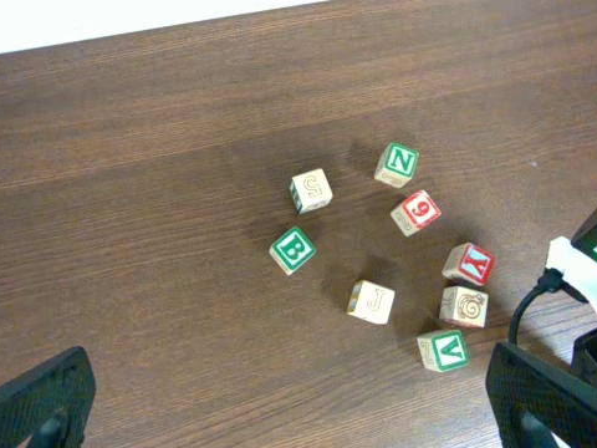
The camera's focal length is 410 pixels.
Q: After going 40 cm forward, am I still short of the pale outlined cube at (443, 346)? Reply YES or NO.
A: NO.
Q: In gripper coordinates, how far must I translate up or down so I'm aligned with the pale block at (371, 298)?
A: 14.4 cm down.
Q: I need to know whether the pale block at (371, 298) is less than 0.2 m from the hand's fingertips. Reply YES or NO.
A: NO.
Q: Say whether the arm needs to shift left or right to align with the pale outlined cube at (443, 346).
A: right
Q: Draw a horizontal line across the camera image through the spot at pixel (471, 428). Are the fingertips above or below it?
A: Above.
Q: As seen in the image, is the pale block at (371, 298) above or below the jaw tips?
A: Above.
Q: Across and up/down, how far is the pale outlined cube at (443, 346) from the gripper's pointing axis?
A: 13.2 cm right and 18.0 cm down.
